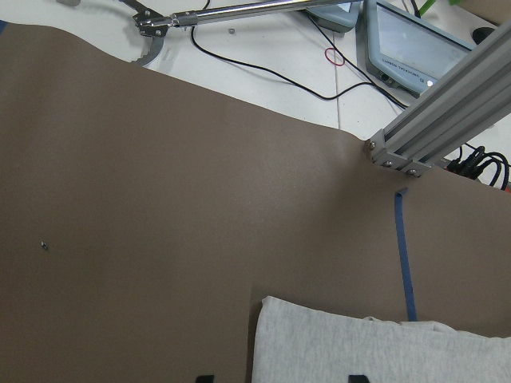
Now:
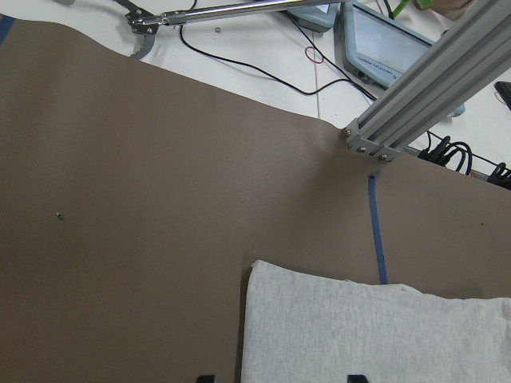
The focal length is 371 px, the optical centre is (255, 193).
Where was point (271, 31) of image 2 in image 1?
[289, 32]
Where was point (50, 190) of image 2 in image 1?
[34, 216]
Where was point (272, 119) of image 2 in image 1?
[288, 130]
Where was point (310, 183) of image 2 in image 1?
[330, 203]
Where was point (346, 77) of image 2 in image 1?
[368, 80]
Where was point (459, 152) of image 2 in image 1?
[494, 163]
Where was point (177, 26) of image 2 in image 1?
[188, 28]
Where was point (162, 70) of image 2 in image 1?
[168, 78]
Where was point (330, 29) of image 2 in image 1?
[352, 29]
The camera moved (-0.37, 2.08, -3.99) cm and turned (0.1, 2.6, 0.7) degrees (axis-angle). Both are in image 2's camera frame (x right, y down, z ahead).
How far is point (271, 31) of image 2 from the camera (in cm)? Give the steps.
Match in image 1: (289, 32)
Lens distortion: small
With the camera's turn undone = (289, 32) rotated by (-0.1, -2.6, -0.7) degrees = (270, 33)
Disparity in y = 33 - 31 = 2 px, too small to triangulate
Depth: about 68.4 cm
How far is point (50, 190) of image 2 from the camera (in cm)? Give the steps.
Match in image 1: (34, 216)
Lens distortion: small
With the camera's turn undone = (34, 216) rotated by (-0.1, -2.6, -0.7) degrees = (11, 220)
Disparity in x = 11 - 50 = -39 px
Pixels from centre = 11 - 255 = -244 px
Depth = (focal length * move right - pixels from centre * move ahead) / disparity = (371 * (-0.37) - (-244) * (-3.99)) / (-39) = (-137.27 - 973.56) / (-39) = -1110.83 / (-39) = 28.5 cm
